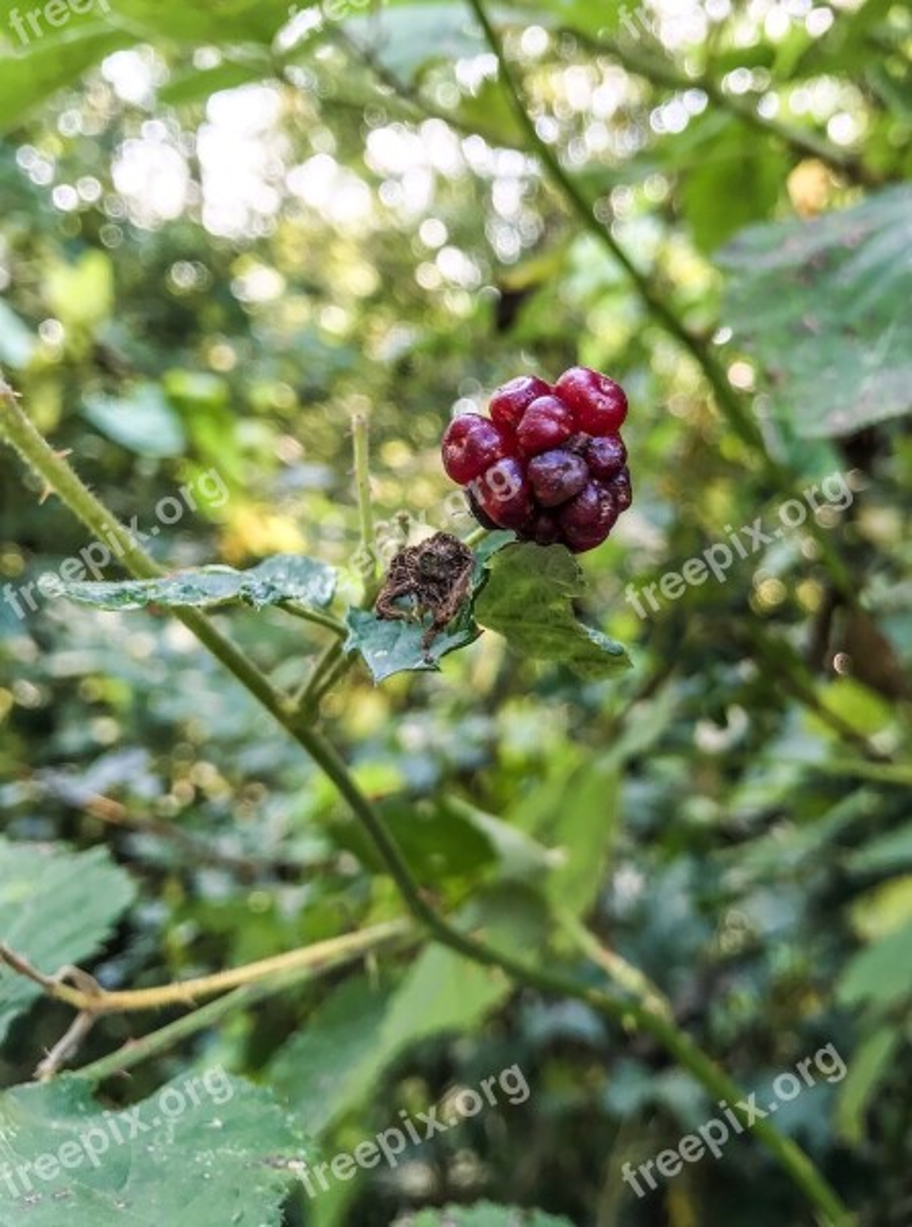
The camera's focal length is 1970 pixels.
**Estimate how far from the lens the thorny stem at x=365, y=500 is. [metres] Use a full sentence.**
The thorny stem at x=365, y=500 appears at a camera distance of 0.171 metres.

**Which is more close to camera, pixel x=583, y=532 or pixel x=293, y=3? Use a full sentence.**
Between pixel x=293, y=3 and pixel x=583, y=532, the nearer to the camera turns out to be pixel x=583, y=532.

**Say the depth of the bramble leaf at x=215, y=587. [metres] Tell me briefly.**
The depth at the bramble leaf at x=215, y=587 is 0.164 metres.

